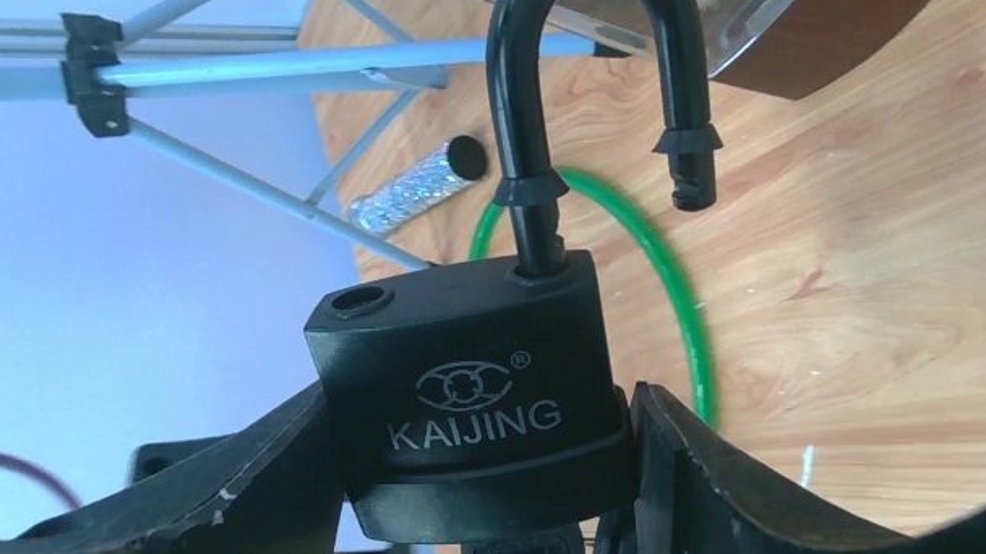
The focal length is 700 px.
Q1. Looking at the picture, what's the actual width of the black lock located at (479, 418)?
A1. Somewhere near 51 mm.

